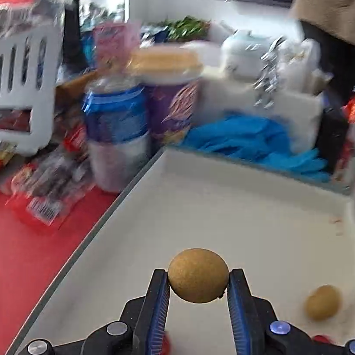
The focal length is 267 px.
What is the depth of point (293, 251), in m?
0.22
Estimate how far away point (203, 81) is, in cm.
28.9
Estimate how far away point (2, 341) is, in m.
0.14
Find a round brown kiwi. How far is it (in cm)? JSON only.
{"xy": [198, 276], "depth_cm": 10.7}
